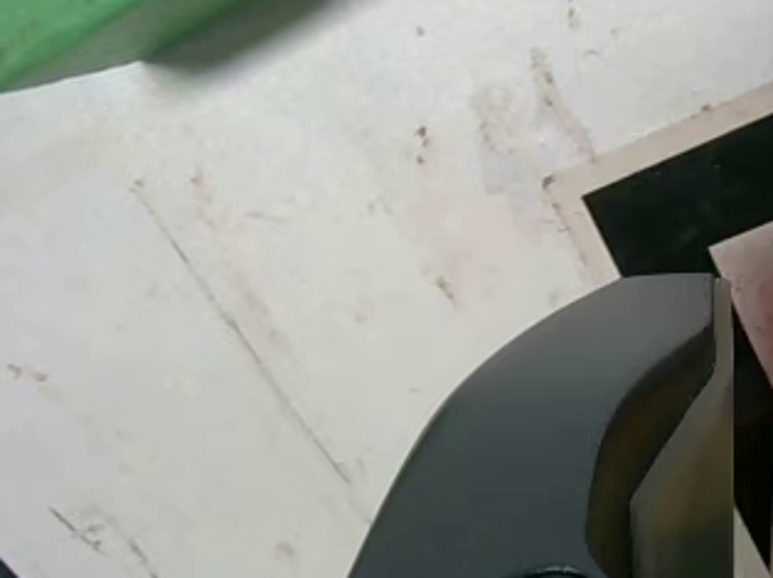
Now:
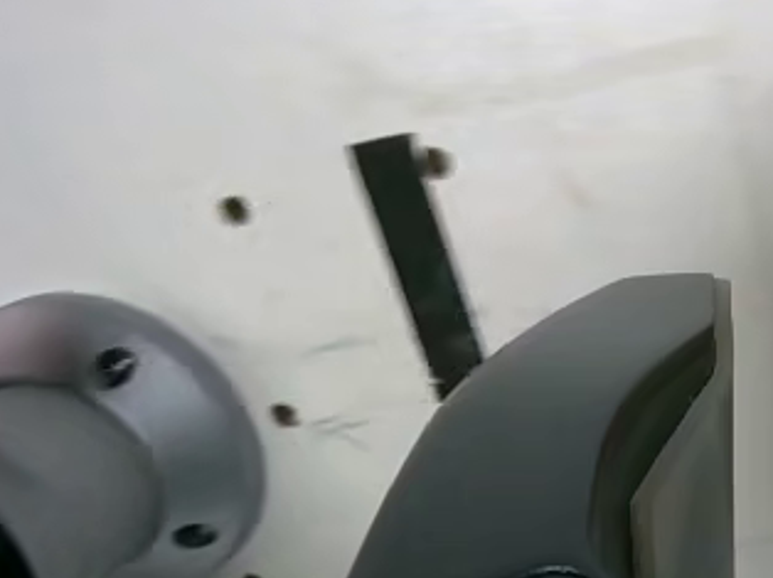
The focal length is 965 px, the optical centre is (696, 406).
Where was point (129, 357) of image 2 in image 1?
out of view
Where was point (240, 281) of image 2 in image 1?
out of view
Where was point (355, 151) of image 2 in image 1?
out of view
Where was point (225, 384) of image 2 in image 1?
out of view
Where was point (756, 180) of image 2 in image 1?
[223, 307]
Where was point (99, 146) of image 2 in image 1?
out of view
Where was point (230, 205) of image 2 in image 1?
out of view
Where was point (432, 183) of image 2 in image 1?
out of view
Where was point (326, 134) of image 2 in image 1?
out of view
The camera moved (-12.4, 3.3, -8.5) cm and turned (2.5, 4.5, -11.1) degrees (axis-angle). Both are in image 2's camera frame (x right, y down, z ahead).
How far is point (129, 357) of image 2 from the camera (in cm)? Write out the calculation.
Match in image 1: out of view, so can't triangulate
Depth by eye ~ 29.8 cm
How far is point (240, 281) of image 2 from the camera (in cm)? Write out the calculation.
Match in image 1: out of view, so can't triangulate
Depth by eye ~ 29.6 cm
